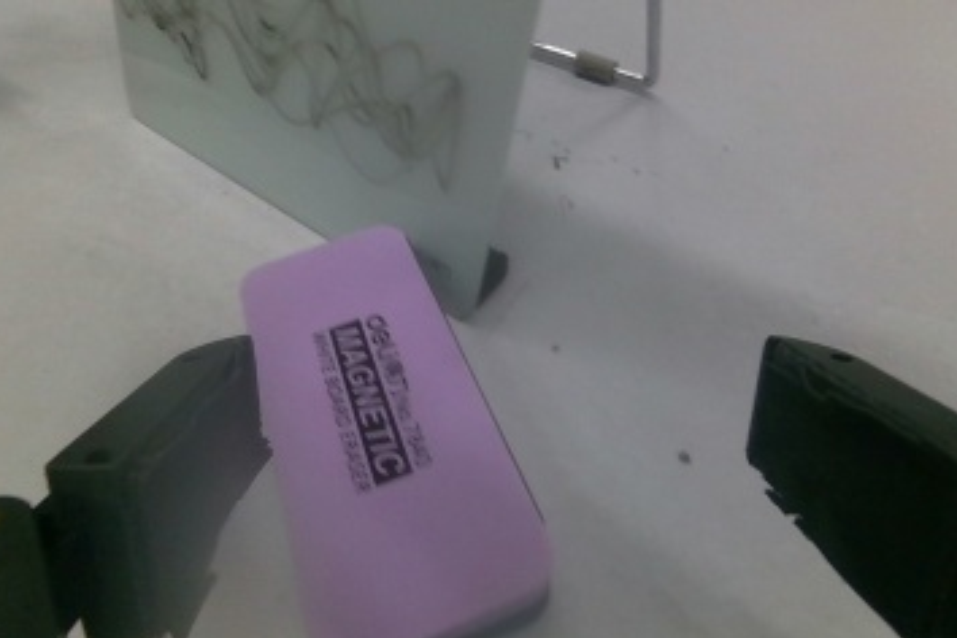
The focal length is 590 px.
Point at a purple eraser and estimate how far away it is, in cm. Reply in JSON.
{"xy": [420, 555], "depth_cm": 11.6}
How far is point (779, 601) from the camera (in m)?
0.129
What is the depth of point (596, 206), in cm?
21.1
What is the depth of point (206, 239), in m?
0.222
